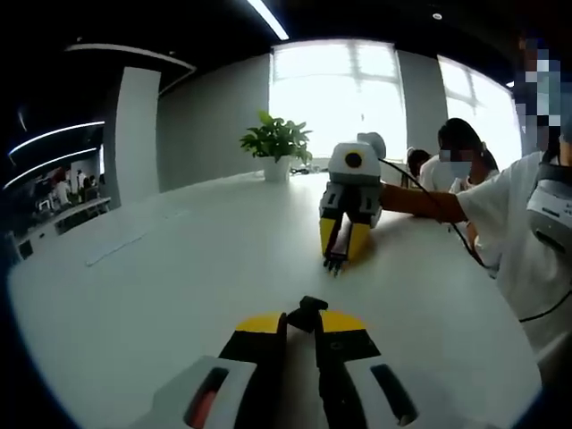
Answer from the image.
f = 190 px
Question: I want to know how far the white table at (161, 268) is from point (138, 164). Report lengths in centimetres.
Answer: 278.0 centimetres

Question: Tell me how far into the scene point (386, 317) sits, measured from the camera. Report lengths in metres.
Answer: 0.123 metres

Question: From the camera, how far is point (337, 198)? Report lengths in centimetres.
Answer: 25.3 centimetres

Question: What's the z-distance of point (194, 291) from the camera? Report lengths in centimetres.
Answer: 15.4 centimetres

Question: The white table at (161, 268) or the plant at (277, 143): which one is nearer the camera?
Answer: the white table

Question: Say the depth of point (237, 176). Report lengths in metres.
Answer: 1.252 metres

